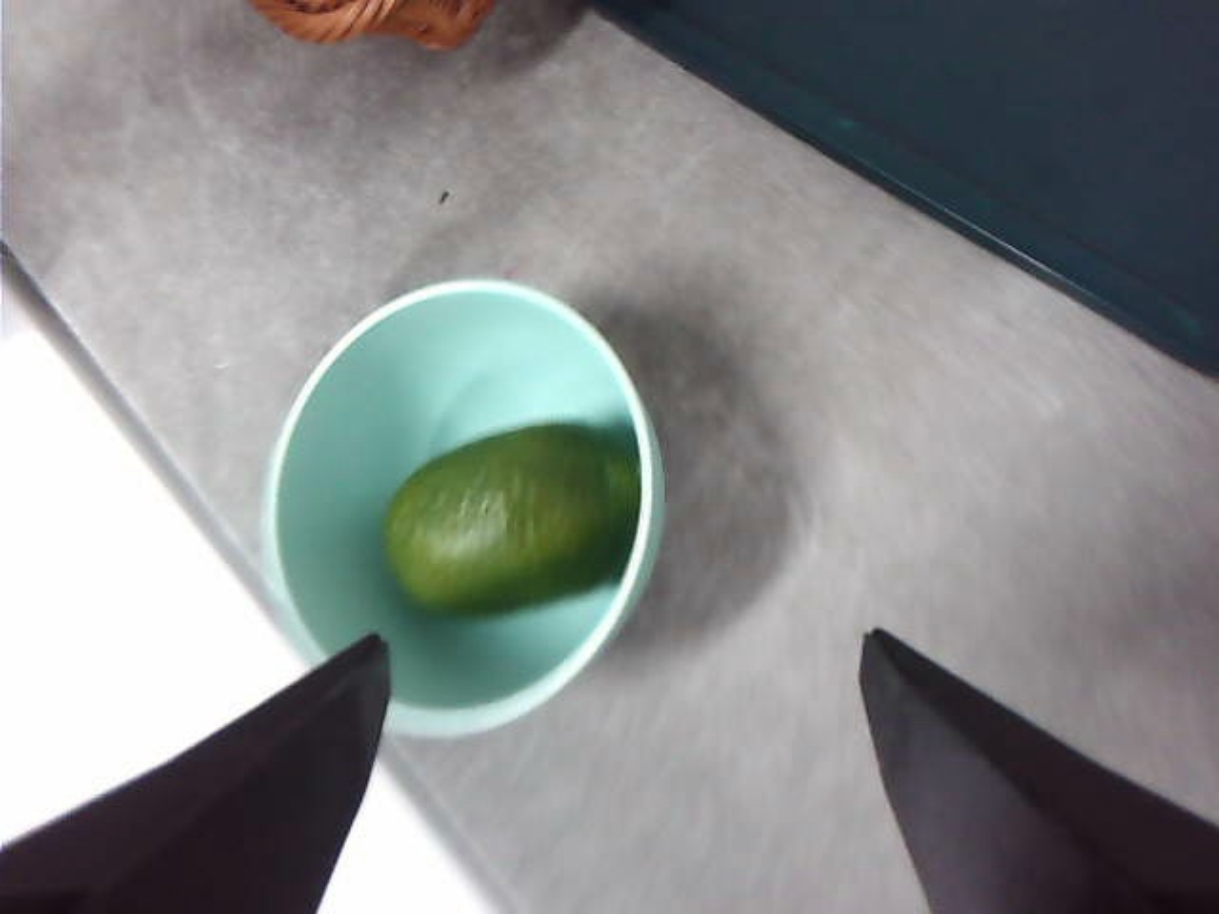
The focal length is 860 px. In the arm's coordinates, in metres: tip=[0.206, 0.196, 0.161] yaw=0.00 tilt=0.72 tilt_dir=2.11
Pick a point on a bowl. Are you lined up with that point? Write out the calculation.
Bowl: pixel (336, 429)
Spot straight below the gripper: (818, 659)
Offset right in the image ≈ -0.134 m
Offset up in the image ≈ 0.067 m
Image right, in the arm's axes = (cos(yaw), sin(yaw)) = (cos(0.00), sin(0.00)) = (1.000, 0.000)
Image up, in the arm's axes = (-sin(yaw), cos(yaw)) = (0.000, 1.000)
Move = offset right × image right + offset up × image up = -0.134 × (1.000, 0.000) + 0.067 × (0.000, 1.000) = (-0.134, 0.067) m
Goal = tip + move = (0.206, 0.196) + (-0.134, 0.067) = (0.072, 0.263) m
Length of the move = √((-0.134)² + 0.067²) = 0.150 m
Lined up (within 0.02 m)? 0.150 ≥ 0.02, so no
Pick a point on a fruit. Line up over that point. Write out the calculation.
Fruit: pixel (515, 518)
Spot straight below the gripper: (818, 659)
Offset right in the image ≈ -0.070 m
Offset up in the image ≈ 0.036 m
Image right, in the arm's axes = (cos(yaw), sin(yaw)) = (cos(0.00), sin(0.00)) = (1.000, 0.000)
Image up, in the arm's axes = (-sin(yaw), cos(yaw)) = (0.000, 1.000)
Move = offset right × image right + offset up × image up = -0.070 × (1.000, 0.000) + 0.036 × (0.000, 1.000) = (-0.070, 0.036) m
Goal = tip + move = (0.206, 0.196) + (-0.070, 0.036) = (0.136, 0.232) m
Length of the move = √((-0.070)² + 0.036²) = 0.079 m
Lined up before moving (within 0.02 m)? 0.079 ≥ 0.02, so no
